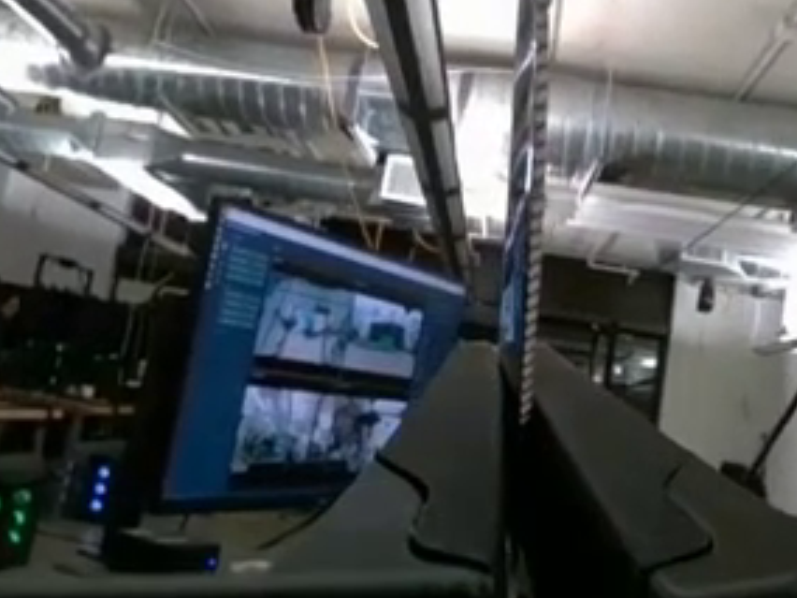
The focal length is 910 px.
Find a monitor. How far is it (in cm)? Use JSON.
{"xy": [304, 374], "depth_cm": 137.6}
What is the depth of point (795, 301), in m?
5.013
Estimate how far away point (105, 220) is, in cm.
557.6
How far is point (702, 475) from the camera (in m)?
0.072
